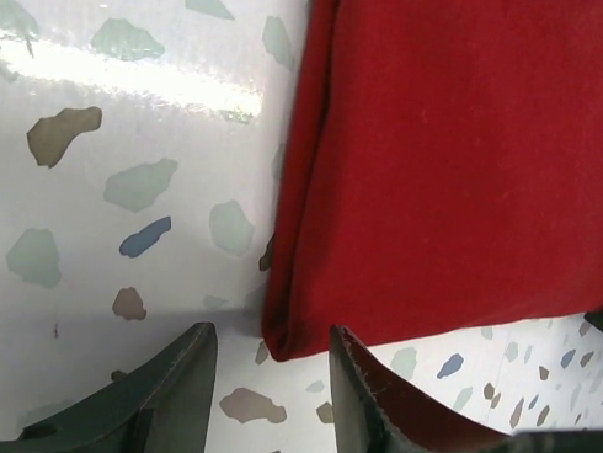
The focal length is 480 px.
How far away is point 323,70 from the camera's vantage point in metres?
0.153

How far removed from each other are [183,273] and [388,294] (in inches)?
2.96

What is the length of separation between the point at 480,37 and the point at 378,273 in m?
0.094

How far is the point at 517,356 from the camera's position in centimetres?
27.5

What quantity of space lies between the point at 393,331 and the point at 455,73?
0.098m

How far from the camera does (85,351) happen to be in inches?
5.06

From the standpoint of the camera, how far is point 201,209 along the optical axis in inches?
5.54

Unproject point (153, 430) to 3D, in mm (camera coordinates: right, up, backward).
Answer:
(-25, -34, -77)

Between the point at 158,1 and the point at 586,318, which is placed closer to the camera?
the point at 158,1

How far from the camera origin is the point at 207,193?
14.1 cm

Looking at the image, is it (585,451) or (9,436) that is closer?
(585,451)

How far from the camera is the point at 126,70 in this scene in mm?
122

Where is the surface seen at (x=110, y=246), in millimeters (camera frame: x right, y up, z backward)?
(-51, -5, -127)

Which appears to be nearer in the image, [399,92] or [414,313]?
[399,92]

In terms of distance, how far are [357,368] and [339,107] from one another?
82mm

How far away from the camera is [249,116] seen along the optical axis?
0.144 meters

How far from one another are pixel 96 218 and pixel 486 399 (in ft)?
0.769

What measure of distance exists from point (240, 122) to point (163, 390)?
0.269 feet

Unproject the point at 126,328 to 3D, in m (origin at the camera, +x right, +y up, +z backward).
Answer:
(-0.050, -0.029, -0.134)

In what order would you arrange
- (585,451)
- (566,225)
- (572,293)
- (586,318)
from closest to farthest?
(585,451) < (566,225) < (572,293) < (586,318)

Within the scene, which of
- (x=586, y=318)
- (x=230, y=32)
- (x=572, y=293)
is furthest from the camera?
(x=586, y=318)

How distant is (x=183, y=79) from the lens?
130mm

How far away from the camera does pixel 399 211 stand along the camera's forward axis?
17.1 cm
